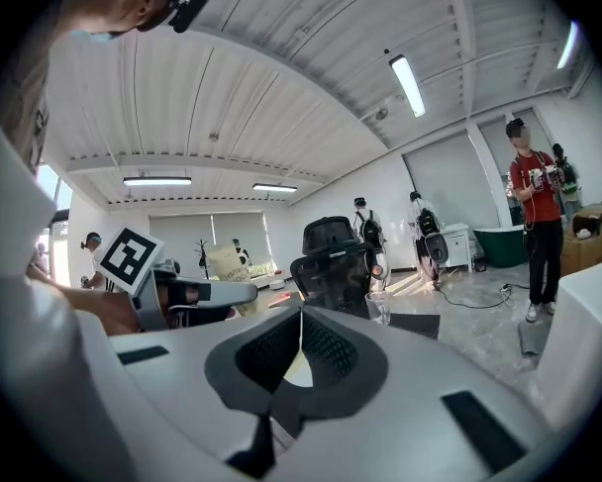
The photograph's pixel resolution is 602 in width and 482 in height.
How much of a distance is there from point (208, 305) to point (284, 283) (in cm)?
428.0

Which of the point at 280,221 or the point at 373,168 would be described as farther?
the point at 280,221

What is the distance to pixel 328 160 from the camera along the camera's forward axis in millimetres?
3269

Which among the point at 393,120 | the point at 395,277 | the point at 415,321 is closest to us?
the point at 415,321

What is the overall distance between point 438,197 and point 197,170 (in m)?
4.976

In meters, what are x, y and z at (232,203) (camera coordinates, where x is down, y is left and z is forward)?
(-1.157, 2.144, 4.342)

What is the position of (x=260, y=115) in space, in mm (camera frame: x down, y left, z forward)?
(-1720, 565, 1643)

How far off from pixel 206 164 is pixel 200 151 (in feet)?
0.850

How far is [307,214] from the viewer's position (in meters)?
5.027

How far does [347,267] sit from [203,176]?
11.268ft

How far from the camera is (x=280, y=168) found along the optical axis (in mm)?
3272

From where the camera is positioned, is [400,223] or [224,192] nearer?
[400,223]

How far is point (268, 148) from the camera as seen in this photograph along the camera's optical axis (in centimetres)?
245.4

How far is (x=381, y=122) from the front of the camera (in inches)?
80.83

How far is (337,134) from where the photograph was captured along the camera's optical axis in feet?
7.647

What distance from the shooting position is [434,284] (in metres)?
1.914

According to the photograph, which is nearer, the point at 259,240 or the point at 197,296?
the point at 197,296

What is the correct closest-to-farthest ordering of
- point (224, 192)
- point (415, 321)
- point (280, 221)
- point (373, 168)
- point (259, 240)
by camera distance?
point (415, 321) < point (373, 168) < point (224, 192) < point (259, 240) < point (280, 221)

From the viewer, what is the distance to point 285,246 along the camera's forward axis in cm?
516.9

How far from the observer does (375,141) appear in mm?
2391

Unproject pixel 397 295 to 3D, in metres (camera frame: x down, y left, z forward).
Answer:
(0.881, -1.527, 2.059)

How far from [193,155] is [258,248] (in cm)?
316.1

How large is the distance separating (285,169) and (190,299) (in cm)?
367.8
